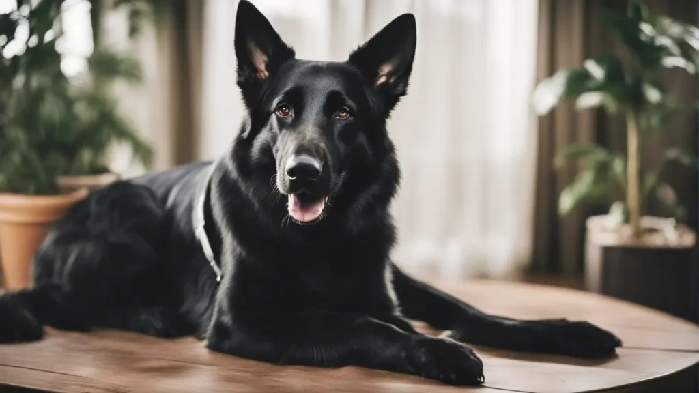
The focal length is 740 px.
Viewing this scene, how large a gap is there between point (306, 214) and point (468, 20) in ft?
9.16

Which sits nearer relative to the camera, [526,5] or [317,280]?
[317,280]

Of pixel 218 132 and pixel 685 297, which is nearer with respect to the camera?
pixel 685 297

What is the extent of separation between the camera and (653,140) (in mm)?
4047

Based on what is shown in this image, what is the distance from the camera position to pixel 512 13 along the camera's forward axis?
406 centimetres

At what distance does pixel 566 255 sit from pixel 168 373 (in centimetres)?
317

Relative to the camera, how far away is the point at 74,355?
1.63m

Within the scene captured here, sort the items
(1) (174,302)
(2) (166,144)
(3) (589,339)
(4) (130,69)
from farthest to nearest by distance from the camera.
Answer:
(2) (166,144)
(4) (130,69)
(1) (174,302)
(3) (589,339)

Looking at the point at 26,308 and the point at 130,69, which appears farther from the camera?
the point at 130,69

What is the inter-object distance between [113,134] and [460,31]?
1.98 metres

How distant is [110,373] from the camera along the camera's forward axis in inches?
58.7

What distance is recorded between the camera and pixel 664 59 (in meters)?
3.10

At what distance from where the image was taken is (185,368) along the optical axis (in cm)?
153

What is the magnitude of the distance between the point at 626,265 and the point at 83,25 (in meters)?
2.60

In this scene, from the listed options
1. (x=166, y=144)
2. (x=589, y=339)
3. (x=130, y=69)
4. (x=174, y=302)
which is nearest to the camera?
(x=589, y=339)

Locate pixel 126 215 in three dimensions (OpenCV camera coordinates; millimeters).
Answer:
(-599, 52, 1996)

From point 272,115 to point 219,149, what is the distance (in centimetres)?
223

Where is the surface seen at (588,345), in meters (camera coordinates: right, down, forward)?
(0.52, 0.33, 1.62)

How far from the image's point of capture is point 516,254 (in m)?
4.28

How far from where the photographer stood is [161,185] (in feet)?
6.97

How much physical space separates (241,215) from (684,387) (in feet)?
3.37

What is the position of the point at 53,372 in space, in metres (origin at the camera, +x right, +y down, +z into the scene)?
(-0.60, 0.36, 1.50)

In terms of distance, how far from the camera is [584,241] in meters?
4.26
